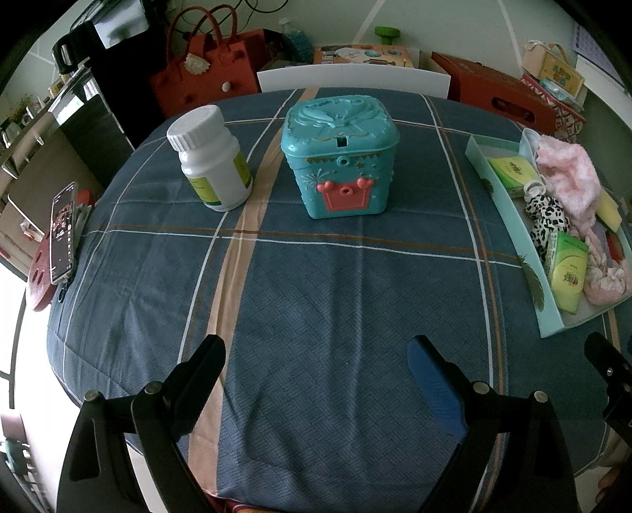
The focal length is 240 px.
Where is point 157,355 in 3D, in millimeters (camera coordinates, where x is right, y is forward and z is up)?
(-133, 166, -71)

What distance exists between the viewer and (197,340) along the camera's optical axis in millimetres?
170

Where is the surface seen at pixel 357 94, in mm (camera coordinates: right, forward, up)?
(74, 332, 306)

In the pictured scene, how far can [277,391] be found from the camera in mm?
147

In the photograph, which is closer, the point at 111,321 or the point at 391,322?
the point at 391,322

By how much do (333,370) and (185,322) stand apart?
4.88 inches

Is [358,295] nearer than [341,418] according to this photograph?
No

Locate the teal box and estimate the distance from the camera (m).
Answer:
[340, 154], 0.140 m

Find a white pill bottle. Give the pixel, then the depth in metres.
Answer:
(209, 158), 0.174 metres

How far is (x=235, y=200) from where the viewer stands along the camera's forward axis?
22.2 cm

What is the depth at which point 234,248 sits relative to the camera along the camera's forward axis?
20.5 cm

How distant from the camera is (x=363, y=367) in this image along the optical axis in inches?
5.85

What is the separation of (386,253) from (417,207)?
0.060 m

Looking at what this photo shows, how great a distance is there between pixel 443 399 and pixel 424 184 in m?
0.208

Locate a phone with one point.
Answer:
(63, 233)

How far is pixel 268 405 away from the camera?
143 mm

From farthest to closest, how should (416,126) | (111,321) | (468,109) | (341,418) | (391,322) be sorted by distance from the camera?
(468,109) > (416,126) > (111,321) > (391,322) > (341,418)

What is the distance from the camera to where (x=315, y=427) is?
0.439 ft

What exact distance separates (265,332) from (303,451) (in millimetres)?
89

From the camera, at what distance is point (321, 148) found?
13.8 centimetres
